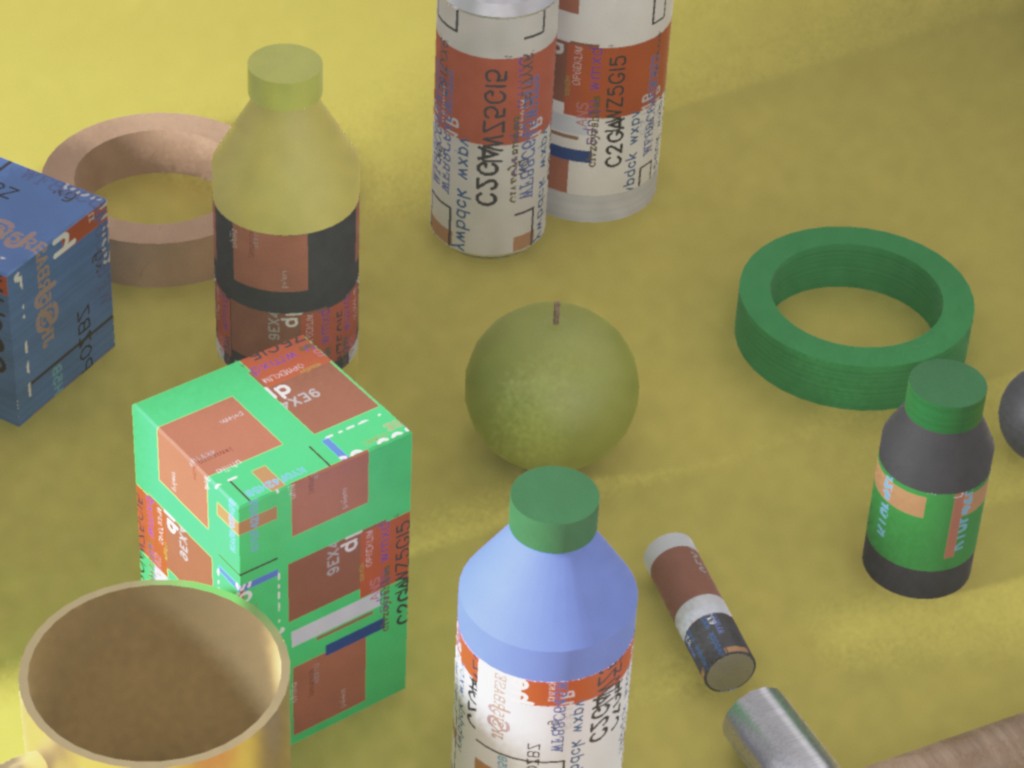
1. How distant is the battery at (699, 612) from the box at (287, 516)? (Unit: inches)
7.4 inches
2. For this image, determine the depth of the battery at (699, 612). (Unit: inches)
42.4 inches
3. Say which is more distant from the camera: the box at (287, 516) or the spot at (407, 273).
the spot at (407, 273)
4. Is the bottle at (544, 635) more distant from the camera than 20 inches?
yes
5. Report the depth value at the spot at (604, 65). (Unit: inches)
49.5 inches
6. By how much does the camera's distance to the spot at (806, 603) exceed its distance to the spot at (463, 600)? (Unit: inches)
6.0 inches
7. distance camera the spot at (598, 598)
(Unit: inches)
37.3 inches
